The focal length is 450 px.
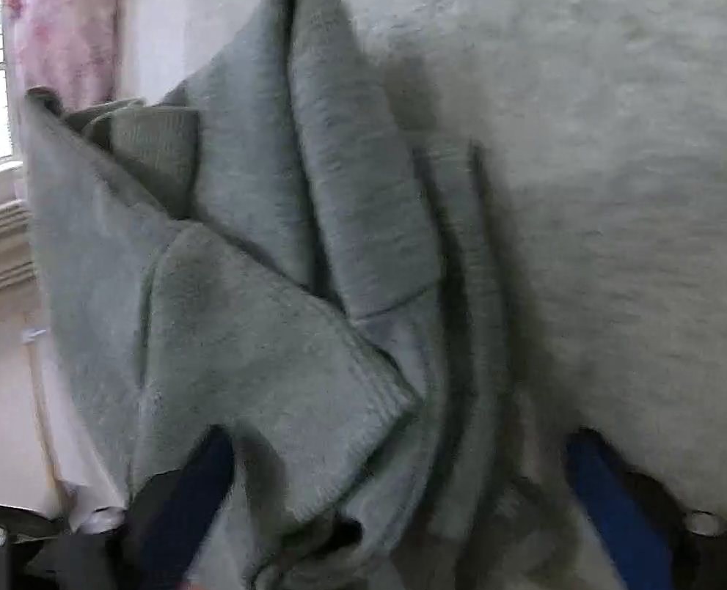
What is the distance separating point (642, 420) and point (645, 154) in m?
0.054

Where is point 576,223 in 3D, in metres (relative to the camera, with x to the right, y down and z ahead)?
(0.042, -0.015, 0.082)

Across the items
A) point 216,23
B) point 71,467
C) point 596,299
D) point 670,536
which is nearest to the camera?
point 670,536

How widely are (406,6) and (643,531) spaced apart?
0.130 m

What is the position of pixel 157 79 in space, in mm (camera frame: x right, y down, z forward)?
(-168, -173, 309)

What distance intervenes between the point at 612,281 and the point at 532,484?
0.211 ft

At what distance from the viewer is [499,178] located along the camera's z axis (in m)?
0.093

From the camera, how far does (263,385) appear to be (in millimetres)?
109

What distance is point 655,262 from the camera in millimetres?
70

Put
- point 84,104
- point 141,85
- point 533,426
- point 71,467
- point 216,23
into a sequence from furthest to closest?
point 71,467
point 84,104
point 141,85
point 216,23
point 533,426

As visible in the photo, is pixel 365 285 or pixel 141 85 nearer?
pixel 365 285

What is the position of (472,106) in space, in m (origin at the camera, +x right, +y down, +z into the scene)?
(0.024, -0.042, 0.093)

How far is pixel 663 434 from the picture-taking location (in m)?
0.076

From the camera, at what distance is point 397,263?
92 millimetres

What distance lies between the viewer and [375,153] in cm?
9.1

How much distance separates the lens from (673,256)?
0.067 metres

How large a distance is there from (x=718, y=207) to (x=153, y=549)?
0.395 ft

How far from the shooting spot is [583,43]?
67mm

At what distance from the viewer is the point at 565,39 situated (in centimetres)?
7.0

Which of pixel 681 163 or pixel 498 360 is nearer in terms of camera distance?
pixel 681 163

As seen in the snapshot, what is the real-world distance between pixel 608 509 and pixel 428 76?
0.350 ft

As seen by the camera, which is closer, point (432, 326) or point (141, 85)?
point (432, 326)

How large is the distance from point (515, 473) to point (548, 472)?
12mm
